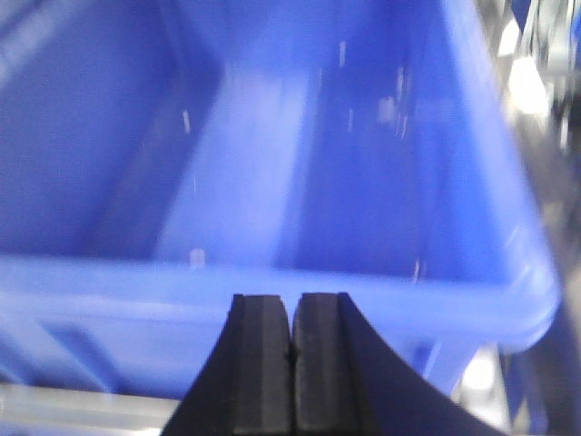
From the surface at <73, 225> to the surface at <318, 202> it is 229 mm.
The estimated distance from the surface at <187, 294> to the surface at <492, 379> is 261 mm.
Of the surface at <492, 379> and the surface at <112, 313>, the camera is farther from the surface at <492, 379>.
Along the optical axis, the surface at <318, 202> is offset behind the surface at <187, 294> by 263 mm.
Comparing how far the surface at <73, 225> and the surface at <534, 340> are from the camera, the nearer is the surface at <534, 340>.
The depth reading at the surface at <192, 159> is 509 mm.
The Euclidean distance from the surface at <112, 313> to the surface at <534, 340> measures 172 mm.
